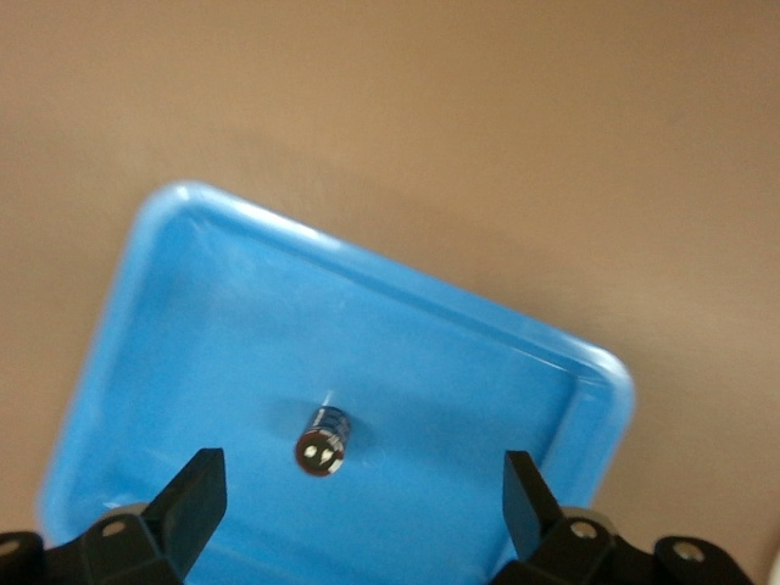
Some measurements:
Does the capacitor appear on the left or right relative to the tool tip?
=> Left.
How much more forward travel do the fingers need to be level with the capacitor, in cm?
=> 11.1 cm.
